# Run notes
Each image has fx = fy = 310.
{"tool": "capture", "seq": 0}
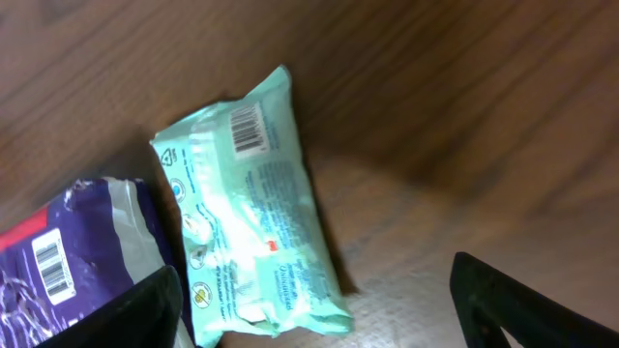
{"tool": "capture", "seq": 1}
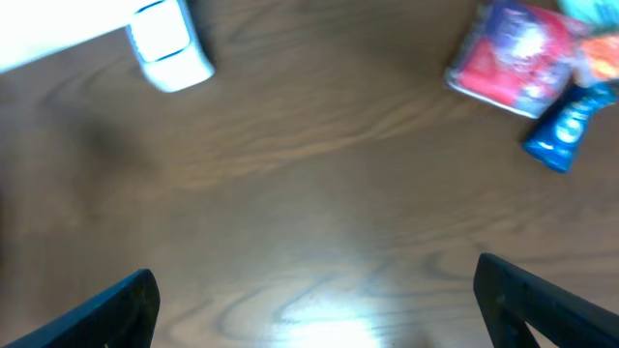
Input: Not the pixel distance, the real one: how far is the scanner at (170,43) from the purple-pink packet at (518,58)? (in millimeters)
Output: 495 millimeters or so.
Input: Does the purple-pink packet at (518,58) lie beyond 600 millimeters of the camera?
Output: no
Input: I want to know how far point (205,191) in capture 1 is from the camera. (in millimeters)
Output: It's 523 millimeters away.
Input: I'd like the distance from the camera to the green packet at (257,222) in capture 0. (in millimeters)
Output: Somewhere near 144 millimeters.
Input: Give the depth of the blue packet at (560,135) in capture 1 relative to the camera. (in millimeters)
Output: I'd say 399 millimeters.
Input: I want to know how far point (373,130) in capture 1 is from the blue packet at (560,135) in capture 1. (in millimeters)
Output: That's roughly 238 millimeters.
